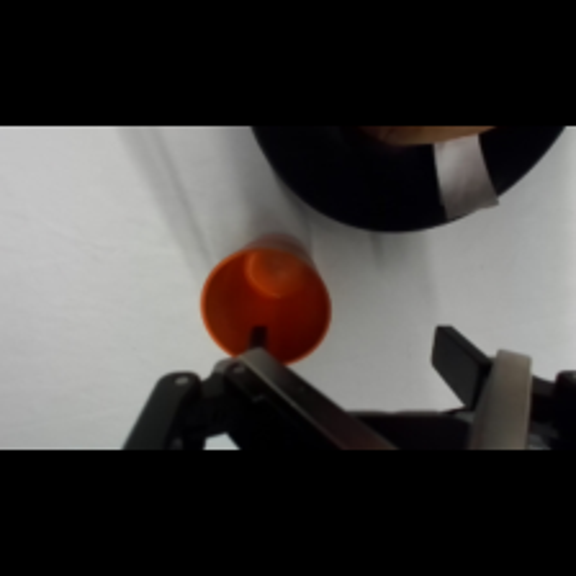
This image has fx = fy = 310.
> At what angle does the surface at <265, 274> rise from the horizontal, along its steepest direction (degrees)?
around 1°
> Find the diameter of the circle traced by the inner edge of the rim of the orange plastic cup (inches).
around 2.9 in
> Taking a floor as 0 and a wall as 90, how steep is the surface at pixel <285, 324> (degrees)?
around 79°
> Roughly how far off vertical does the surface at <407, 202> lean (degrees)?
around 32°
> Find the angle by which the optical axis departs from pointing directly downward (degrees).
around 21°
